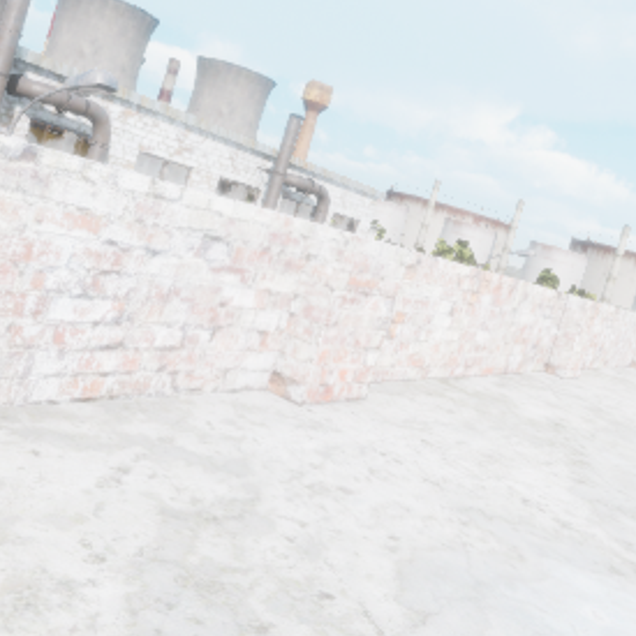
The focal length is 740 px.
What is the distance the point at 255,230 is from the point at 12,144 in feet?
3.75

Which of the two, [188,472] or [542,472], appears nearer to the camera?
[188,472]

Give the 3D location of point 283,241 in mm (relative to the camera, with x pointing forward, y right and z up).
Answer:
(3228, -145, 345)

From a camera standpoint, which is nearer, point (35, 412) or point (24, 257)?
point (24, 257)

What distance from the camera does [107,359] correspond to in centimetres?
265

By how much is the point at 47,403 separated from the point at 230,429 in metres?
0.64

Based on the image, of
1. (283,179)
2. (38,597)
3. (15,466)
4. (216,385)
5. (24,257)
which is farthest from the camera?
(283,179)

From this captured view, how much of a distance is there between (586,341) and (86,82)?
909cm

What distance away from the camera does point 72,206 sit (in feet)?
7.61

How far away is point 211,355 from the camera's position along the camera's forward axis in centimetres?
309

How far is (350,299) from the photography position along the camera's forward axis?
3445mm

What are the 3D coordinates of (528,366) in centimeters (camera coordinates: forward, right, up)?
(677, 194, -42)

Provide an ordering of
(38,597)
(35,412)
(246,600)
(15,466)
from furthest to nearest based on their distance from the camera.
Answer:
(35,412) → (15,466) → (246,600) → (38,597)

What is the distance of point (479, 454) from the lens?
136 inches

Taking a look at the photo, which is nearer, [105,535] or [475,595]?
[105,535]

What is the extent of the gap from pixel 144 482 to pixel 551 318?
5520 millimetres

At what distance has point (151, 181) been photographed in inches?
99.6

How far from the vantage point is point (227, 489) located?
7.36ft

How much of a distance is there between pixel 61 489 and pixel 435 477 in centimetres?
148

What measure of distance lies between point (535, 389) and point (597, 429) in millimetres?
968

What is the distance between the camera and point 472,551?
2.30 m

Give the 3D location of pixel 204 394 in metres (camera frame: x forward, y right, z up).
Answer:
(3.14, -0.46, -0.30)

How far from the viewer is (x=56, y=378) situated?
2.50 metres
